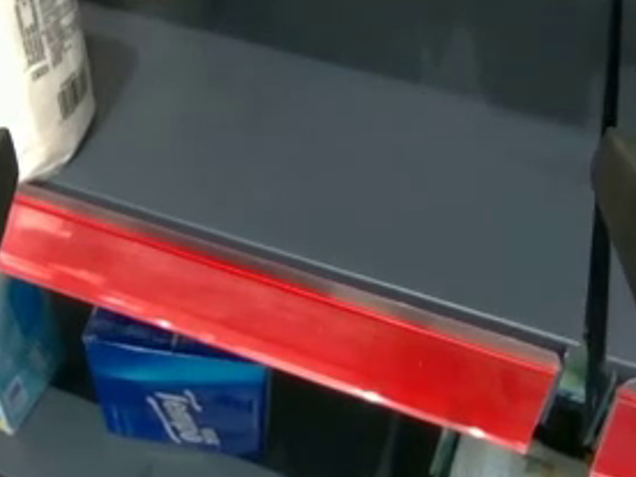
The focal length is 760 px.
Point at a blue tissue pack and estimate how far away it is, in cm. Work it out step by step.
Location: (185, 392)
Endpoints: (90, 364), (264, 426)
Size in pixels = √((264 − 90)² + (426 − 364)²) = 185 px
Real size ≈ 14.0 cm
Depth = focal length × real size / size in pixels = 760 × 14.0 / 185 = 57.5 cm
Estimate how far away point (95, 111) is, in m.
0.361
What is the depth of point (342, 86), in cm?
37.0
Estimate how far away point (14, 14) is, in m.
0.280
